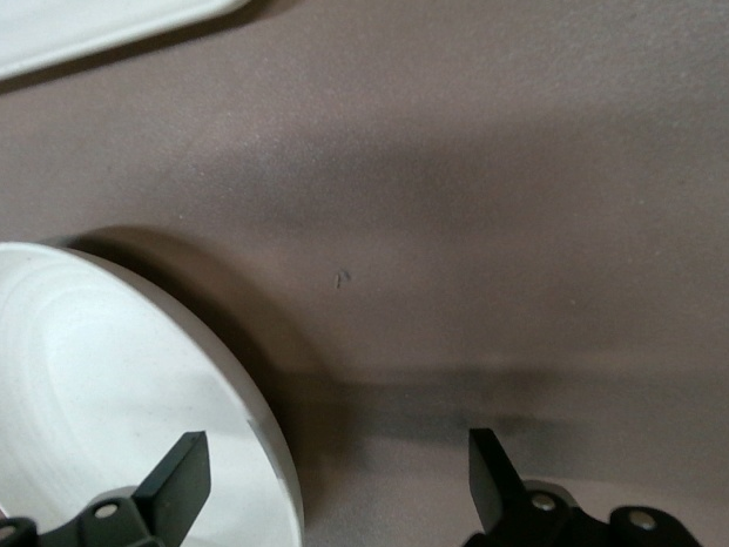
Input: Kindly provide the distance between pixel 702,464 and the plate at 98,391. A rough figure will do.
Output: roughly 0.24 m
Input: Kindly provide the distance between the tray at 86,19 and pixel 176,324. A rough figure will do.
Output: roughly 0.10 m
Input: Kindly provide the distance between pixel 128,470 and pixel 467,198. A rough figure will do.
Output: roughly 0.22 m
Input: Kindly provide the distance between pixel 411,310 and pixel 349,492. A rough figure will do.
Output: roughly 0.09 m
Input: The plate at 98,391 is it farther from camera than the tray at 86,19? (Y/N)
Output: Y
